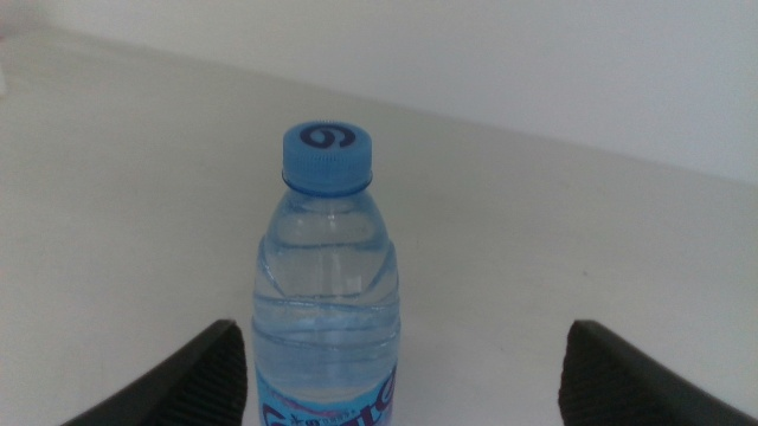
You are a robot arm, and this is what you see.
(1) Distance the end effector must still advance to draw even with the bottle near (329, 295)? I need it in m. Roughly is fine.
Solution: Around 0.07 metres forward.
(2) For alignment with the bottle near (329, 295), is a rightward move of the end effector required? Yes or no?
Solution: No
